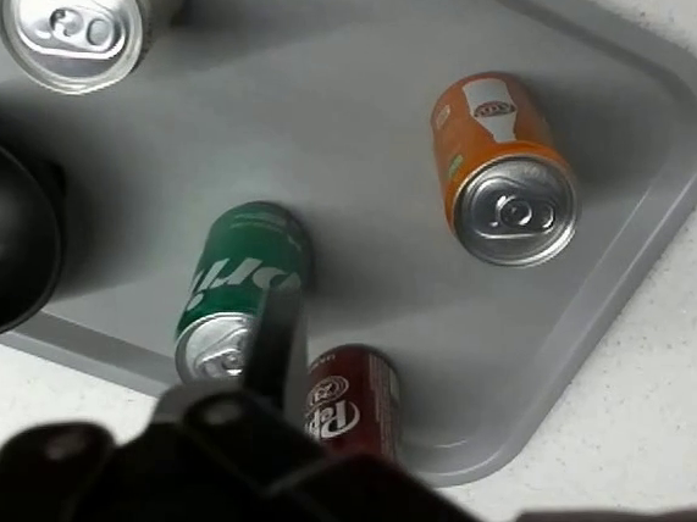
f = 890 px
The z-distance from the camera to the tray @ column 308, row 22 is 43 cm.
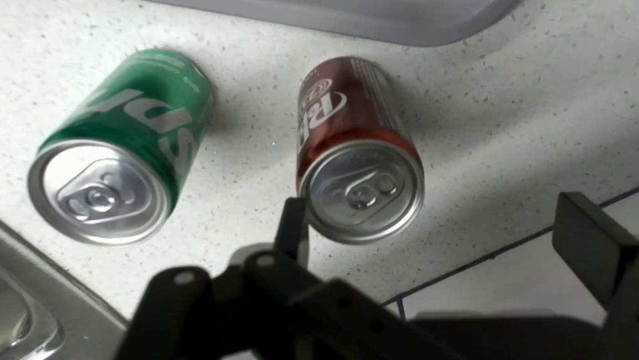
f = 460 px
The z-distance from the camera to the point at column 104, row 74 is 27 cm.
